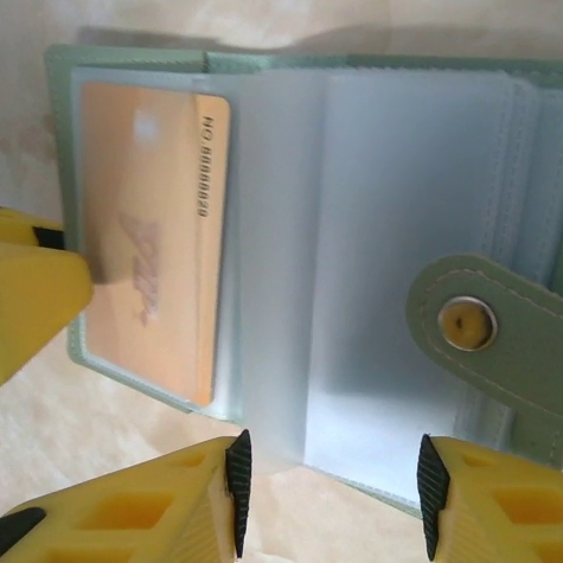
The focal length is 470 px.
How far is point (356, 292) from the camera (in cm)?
10.1
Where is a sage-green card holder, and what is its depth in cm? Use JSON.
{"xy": [558, 358], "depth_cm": 8.1}
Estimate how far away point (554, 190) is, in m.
0.08
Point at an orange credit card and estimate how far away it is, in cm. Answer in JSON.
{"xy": [153, 160], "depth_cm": 12.2}
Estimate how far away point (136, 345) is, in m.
0.14
